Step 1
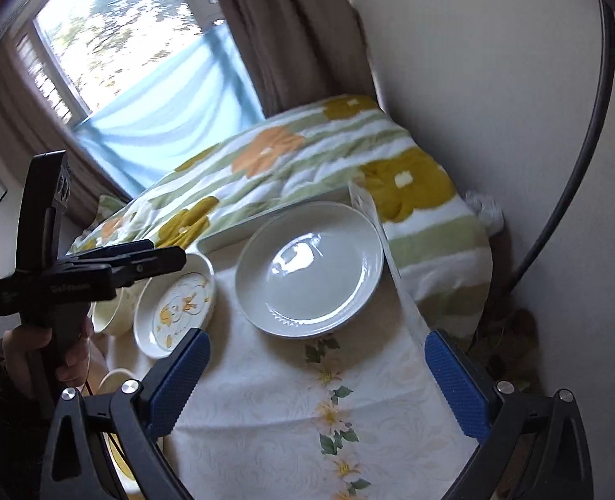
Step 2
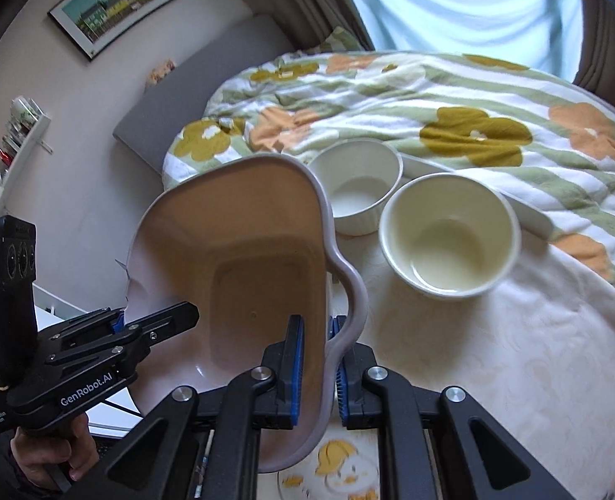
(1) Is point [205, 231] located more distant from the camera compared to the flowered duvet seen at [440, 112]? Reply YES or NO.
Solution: NO
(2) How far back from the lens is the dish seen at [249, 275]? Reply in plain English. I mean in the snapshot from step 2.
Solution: Somewhere near 0.167 metres.
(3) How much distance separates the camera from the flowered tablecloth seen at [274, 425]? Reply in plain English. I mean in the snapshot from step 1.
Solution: 0.213 metres from the camera.
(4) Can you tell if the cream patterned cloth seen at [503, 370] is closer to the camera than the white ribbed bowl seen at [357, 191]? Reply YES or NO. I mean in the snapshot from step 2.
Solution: YES
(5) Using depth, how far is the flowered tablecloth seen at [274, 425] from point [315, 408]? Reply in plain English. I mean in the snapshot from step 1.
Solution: Roughly 0.048 metres.
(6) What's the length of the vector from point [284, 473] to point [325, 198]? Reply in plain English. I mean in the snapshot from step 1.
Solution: I get 0.334 metres.
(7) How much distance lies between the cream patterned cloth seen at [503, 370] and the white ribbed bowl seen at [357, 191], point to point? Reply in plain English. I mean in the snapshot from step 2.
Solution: About 0.243 metres.
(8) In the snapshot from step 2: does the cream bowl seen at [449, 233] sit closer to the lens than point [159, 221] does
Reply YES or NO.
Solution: NO
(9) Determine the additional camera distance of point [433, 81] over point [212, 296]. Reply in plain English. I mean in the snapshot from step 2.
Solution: I'd say 0.430 metres.
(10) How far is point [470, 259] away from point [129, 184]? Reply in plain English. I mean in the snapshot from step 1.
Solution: roughly 1.842 metres
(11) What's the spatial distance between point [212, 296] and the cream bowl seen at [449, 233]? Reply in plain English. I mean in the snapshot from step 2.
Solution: About 0.208 metres apart.
